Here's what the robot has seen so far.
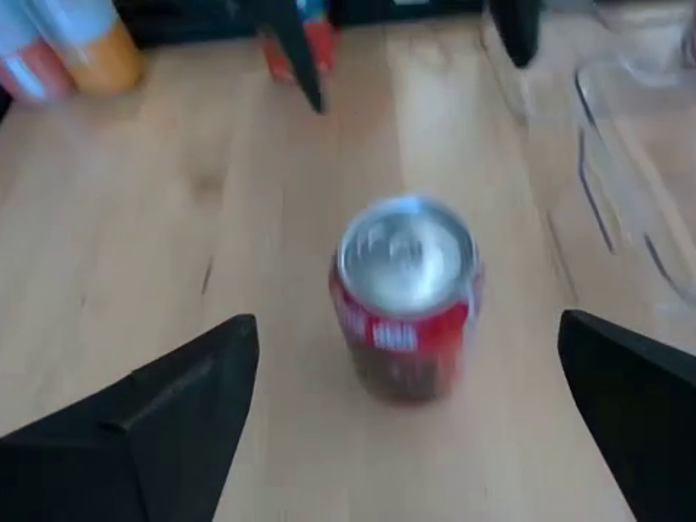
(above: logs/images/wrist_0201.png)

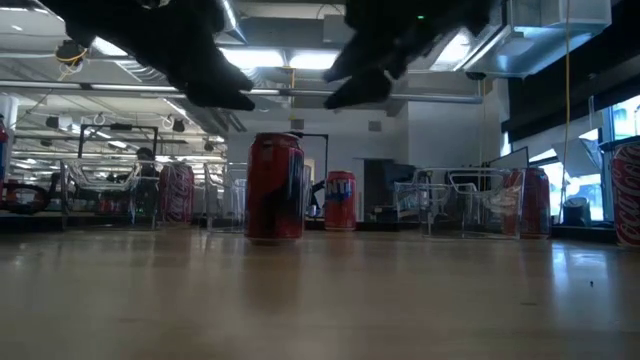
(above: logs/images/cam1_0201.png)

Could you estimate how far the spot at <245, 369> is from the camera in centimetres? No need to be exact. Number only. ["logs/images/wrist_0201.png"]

10

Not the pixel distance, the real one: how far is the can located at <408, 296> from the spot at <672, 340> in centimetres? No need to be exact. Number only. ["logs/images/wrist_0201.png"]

20

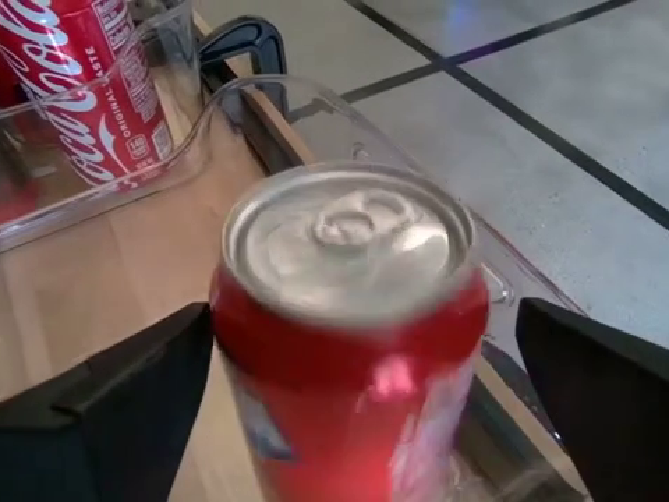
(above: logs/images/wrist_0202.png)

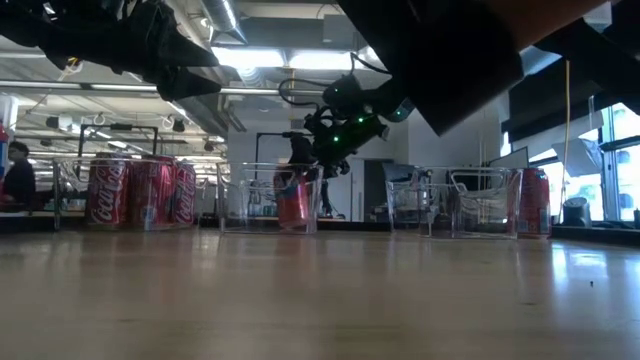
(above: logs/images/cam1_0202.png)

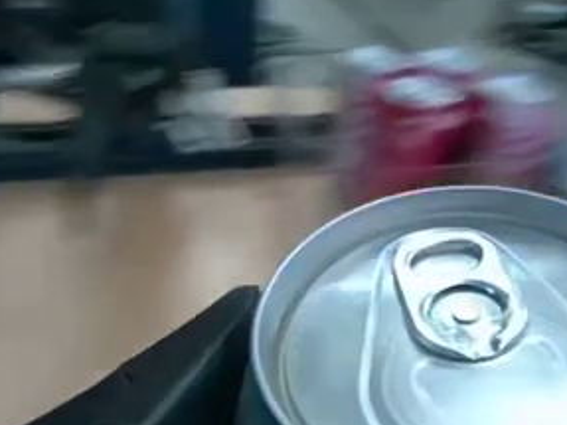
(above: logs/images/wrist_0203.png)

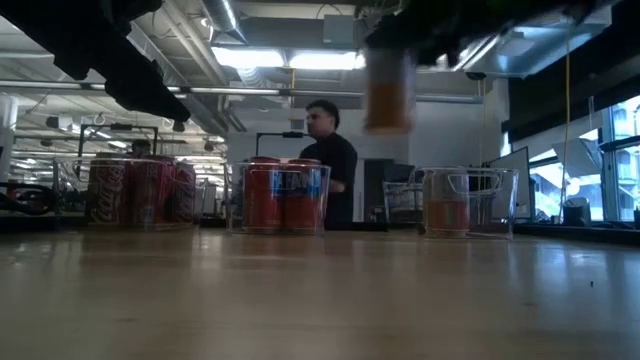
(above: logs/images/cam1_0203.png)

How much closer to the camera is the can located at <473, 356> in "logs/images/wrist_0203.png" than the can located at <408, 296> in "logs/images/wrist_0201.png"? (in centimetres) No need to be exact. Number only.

10

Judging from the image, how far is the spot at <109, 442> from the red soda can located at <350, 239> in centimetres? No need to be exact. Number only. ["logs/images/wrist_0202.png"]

6

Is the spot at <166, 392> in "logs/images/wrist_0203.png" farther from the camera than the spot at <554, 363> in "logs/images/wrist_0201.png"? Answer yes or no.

no

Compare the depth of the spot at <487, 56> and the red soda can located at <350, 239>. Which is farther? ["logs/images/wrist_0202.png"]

spot at <487, 56>

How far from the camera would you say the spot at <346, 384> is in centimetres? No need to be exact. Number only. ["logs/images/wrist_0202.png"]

9

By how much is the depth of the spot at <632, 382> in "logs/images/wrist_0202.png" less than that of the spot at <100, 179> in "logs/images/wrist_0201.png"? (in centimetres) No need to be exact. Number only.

33

